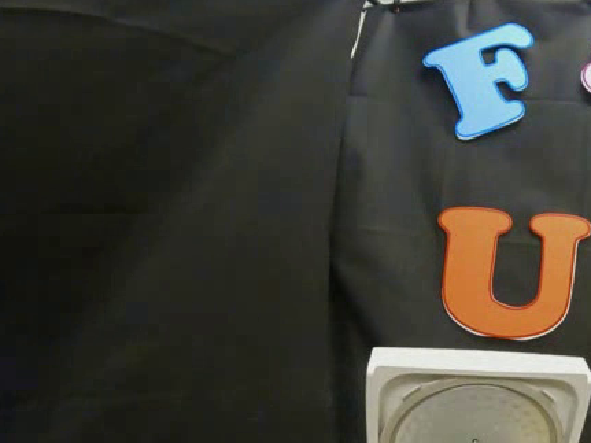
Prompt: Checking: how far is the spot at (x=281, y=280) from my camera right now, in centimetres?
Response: 94.6

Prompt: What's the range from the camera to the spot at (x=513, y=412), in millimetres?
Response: 366

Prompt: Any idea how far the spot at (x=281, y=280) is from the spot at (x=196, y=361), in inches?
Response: 10.5

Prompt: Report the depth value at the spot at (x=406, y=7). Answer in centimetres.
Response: 117.1

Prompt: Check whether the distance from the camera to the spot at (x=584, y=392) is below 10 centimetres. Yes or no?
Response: No

